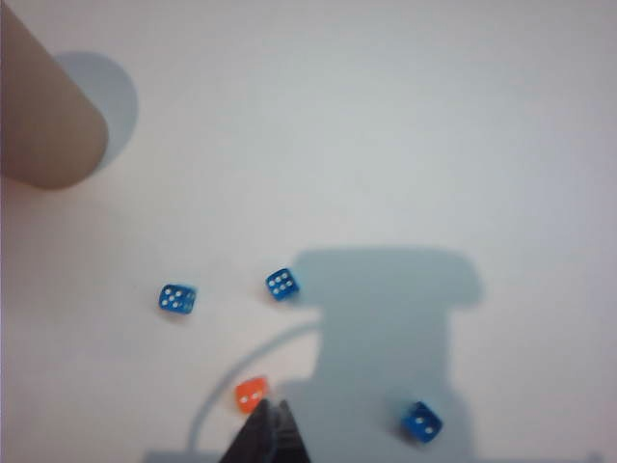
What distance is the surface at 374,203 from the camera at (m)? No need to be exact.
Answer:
I'd estimate 0.21 metres.
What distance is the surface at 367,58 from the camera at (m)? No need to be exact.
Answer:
I'd estimate 0.23 metres.
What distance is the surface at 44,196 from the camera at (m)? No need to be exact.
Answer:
I'd estimate 0.23 metres.
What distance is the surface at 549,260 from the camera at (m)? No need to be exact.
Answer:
I'd estimate 0.20 metres.
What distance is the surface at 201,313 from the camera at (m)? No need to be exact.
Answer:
I'd estimate 0.20 metres.
